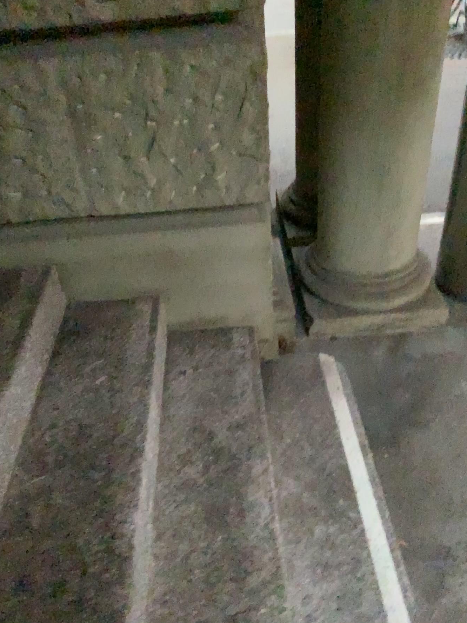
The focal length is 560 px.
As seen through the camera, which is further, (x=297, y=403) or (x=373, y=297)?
(x=373, y=297)

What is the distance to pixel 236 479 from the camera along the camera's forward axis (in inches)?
57.3

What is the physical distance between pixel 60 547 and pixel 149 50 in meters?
1.18

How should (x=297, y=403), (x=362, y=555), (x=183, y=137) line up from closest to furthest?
1. (x=362, y=555)
2. (x=183, y=137)
3. (x=297, y=403)

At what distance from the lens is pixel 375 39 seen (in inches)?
68.7

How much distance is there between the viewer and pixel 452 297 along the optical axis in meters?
2.42

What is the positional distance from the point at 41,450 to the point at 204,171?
2.87ft

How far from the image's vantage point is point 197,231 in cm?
174

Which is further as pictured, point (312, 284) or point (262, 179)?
point (312, 284)

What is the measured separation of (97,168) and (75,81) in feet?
0.77

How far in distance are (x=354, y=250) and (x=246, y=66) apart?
3.28 ft

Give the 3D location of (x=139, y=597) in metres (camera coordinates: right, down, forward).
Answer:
(-0.18, 0.56, 1.09)

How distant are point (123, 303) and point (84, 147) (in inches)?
20.8

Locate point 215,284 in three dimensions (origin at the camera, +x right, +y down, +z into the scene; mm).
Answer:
(-60, -90, 1860)

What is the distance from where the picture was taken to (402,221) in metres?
2.17

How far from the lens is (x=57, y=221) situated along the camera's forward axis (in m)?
1.69

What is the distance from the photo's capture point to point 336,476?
1627mm

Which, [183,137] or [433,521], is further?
[433,521]

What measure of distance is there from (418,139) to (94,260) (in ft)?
3.94

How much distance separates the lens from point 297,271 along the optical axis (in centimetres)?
244

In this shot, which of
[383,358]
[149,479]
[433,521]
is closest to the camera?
[149,479]

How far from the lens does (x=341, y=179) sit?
2.11 metres

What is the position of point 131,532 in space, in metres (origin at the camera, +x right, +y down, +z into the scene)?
(-0.22, 0.47, 1.18)
